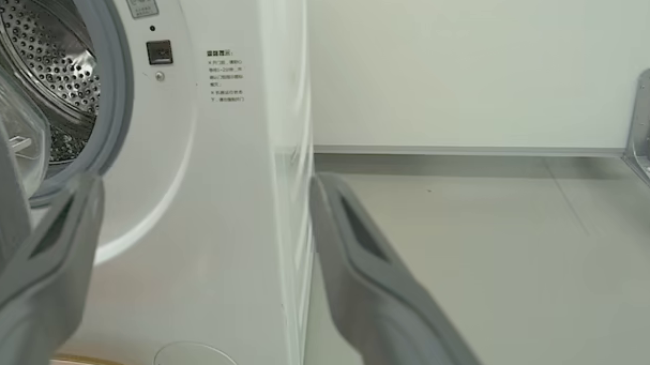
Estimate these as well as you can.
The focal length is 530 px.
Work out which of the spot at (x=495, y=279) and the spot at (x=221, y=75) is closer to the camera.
the spot at (x=221, y=75)
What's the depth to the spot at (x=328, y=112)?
47.3 inches
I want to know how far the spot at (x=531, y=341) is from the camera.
33.2 inches
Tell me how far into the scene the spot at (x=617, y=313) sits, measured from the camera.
35.2 inches
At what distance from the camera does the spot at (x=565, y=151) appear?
48.1 inches
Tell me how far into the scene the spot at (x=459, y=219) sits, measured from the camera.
45.0 inches
